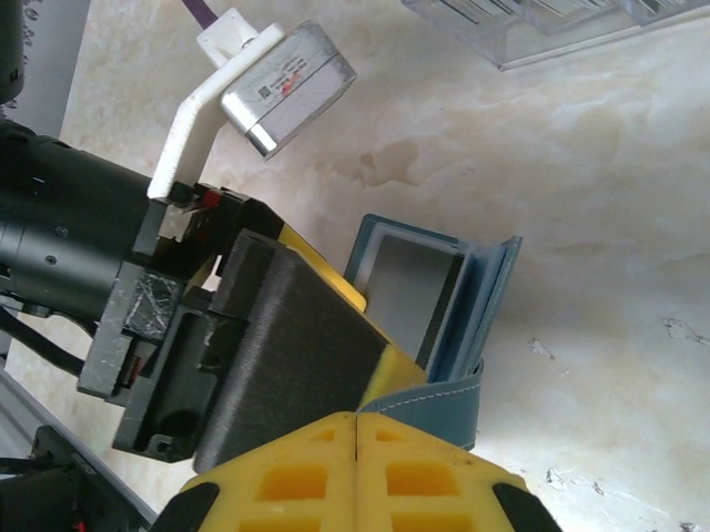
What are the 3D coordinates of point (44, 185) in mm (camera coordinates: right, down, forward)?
(-98, -27, 137)

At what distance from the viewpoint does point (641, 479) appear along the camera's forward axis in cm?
16.5

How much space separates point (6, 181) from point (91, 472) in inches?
13.89

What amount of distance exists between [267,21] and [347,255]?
21.2 cm

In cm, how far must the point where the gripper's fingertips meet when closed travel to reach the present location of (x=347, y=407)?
2.1

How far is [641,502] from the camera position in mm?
164

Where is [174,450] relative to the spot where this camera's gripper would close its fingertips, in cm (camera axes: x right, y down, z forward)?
(-4.7, 1.1, 1.7)

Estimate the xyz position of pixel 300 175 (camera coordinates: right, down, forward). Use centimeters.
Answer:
(-3.7, -6.4, 29.4)

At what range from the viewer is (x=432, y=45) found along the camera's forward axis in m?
0.247

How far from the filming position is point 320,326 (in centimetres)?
10.8

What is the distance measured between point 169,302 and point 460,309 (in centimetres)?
13.6

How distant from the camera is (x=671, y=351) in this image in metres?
0.165

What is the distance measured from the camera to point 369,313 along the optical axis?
0.246 meters

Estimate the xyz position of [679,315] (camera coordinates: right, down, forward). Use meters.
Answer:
(0.124, 0.017, 0.165)

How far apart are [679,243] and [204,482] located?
0.612ft

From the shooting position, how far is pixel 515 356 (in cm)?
19.8

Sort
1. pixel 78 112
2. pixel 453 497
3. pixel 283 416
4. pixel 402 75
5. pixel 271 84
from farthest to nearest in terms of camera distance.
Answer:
pixel 78 112, pixel 402 75, pixel 271 84, pixel 283 416, pixel 453 497

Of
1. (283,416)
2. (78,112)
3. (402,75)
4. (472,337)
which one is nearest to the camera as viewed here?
(283,416)

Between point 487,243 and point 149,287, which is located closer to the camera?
point 149,287

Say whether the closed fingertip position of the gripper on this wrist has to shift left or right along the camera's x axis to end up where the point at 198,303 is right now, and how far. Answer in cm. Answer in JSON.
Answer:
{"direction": "left", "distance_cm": 4.0}

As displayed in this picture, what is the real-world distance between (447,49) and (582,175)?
10.7 cm

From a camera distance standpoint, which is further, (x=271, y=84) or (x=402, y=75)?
(x=402, y=75)

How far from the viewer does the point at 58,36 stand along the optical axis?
1.904 feet

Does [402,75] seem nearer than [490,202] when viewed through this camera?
No

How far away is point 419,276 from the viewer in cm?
23.1

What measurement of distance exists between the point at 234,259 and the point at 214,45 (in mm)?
83

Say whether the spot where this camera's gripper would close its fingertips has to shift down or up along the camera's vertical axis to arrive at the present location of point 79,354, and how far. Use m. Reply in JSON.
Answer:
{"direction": "down", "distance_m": 0.049}
